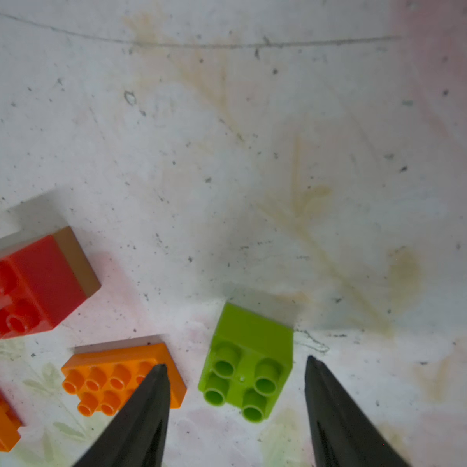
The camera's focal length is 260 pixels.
<question>Sliding the camera sideways to get the orange brick at pixel (105, 375) out of the shot quickest, which way should it move, left or right?</question>
<answer>right</answer>
<question>To drag the orange brick at pixel (105, 375) away from the green square lego brick at pixel (248, 367), should I pull it leftward in the picture?</question>
<answer>yes</answer>
